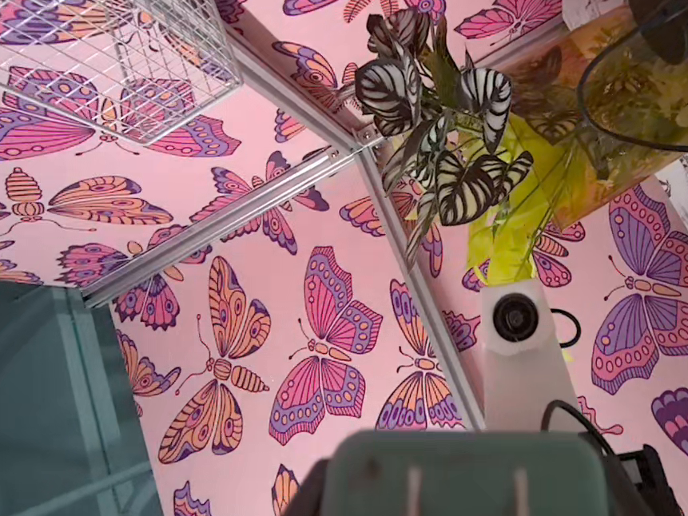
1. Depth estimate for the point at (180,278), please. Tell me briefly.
In camera coordinates, the point at (180,278) has a depth of 1077 mm.
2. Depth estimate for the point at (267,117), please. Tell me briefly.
In camera coordinates, the point at (267,117) has a depth of 805 mm.
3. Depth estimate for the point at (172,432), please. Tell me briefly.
In camera coordinates, the point at (172,432) has a depth of 1058 mm.
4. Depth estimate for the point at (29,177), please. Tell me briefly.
In camera coordinates, the point at (29,177) has a depth of 759 mm.
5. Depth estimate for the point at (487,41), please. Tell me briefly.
In camera coordinates, the point at (487,41) has a depth of 801 mm.
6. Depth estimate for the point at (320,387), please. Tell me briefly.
In camera coordinates, the point at (320,387) has a depth of 954 mm.
